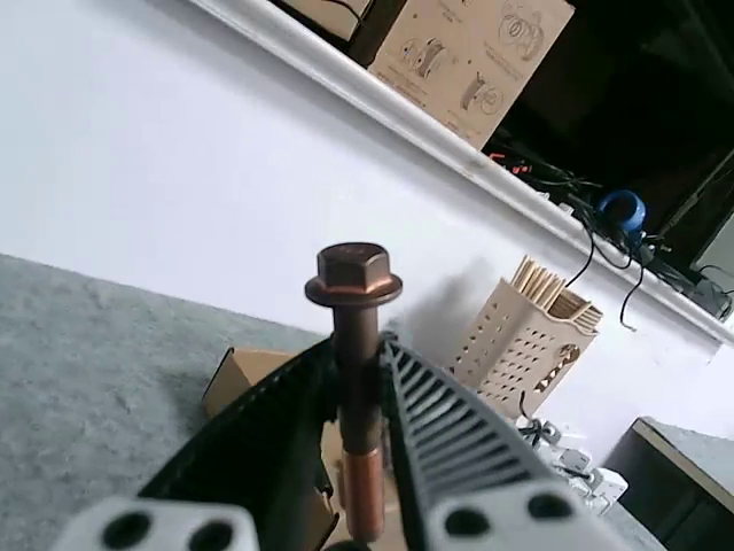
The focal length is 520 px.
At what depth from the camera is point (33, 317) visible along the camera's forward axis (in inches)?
14.03

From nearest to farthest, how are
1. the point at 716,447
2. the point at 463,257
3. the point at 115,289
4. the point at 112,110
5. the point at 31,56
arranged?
1. the point at 31,56
2. the point at 112,110
3. the point at 115,289
4. the point at 463,257
5. the point at 716,447

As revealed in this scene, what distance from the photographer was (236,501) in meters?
0.080

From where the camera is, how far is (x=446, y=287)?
66.8 centimetres

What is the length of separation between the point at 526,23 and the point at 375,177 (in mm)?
238

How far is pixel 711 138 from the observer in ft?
3.477

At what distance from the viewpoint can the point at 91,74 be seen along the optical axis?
1.230 ft

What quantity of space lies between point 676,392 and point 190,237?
1.078 m

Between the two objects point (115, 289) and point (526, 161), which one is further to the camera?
point (526, 161)

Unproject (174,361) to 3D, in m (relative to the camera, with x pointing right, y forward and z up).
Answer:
(-0.148, 0.400, -0.065)

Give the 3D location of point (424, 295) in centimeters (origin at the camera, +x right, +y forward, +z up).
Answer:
(7.3, 65.6, -2.4)

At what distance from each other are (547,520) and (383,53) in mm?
506

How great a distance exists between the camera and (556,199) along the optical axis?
0.767m

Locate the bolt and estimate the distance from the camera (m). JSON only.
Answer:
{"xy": [357, 346], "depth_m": 0.120}

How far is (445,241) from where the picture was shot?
2.065 ft

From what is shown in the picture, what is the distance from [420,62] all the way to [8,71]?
1.170ft

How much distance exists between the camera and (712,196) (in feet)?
3.329

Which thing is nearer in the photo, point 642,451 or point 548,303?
point 548,303
